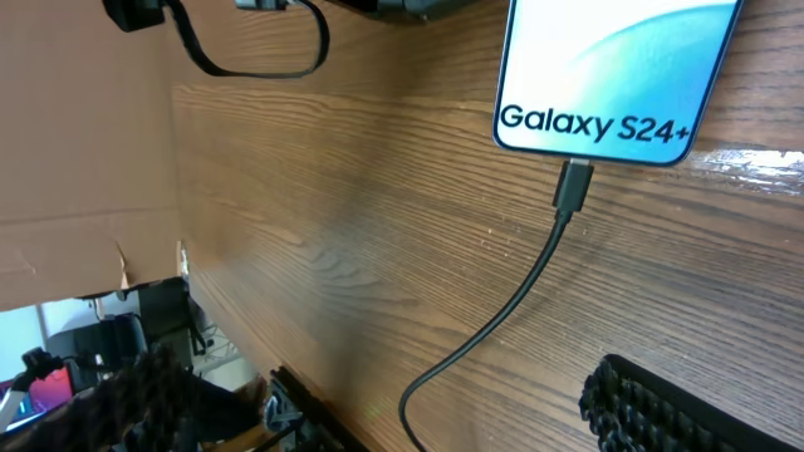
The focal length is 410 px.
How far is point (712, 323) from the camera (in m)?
0.197
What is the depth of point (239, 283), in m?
0.629
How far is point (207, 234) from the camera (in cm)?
70.1
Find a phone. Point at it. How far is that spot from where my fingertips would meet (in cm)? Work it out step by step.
Where the fingertips would meet: pixel (397, 373), depth ≈ 9.5 cm
Phone: pixel (612, 62), depth ≈ 14.9 cm
Ahead = object depth - fingertip depth = 14.9 - 9.5 = 5.4 cm
Right of the fingertips ≈ 7.9 cm
Down from the fingertips ≈ -9.4 cm
Straight-line distance = √(ahead² + right² + down²) = √(5.4² + 7.9² + (-9.4)²) = 13.4 cm
